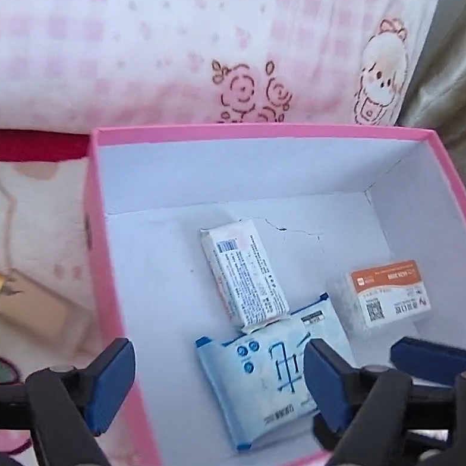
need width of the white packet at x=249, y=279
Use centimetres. 4.4 cm wide.
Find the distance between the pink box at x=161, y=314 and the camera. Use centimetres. Roughly 31.8 cm from the viewpoint.
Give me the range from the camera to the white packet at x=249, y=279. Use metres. Its depth is about 0.326 m.
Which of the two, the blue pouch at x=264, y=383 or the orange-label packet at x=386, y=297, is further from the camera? The farther one is the orange-label packet.
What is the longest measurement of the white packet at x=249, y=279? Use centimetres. Approximately 8.1 cm.
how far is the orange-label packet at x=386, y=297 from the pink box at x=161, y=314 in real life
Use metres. Around 0.183 m.
